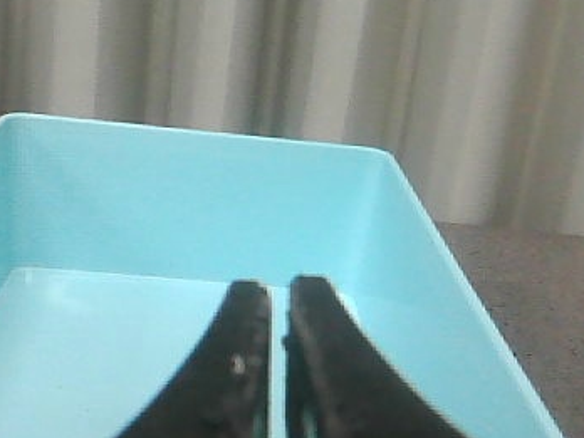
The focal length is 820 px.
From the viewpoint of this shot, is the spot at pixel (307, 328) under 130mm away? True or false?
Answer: True
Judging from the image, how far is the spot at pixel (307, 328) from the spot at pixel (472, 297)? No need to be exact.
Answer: The distance from the spot at pixel (307, 328) to the spot at pixel (472, 297) is 253mm.
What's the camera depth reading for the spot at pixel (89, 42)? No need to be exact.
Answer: Looking through the camera, the spot at pixel (89, 42) is about 641mm away.
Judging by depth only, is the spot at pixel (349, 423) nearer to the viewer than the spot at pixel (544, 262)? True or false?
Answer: True
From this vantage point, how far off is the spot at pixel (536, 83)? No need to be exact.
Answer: The camera sees the spot at pixel (536, 83) at a depth of 707mm.
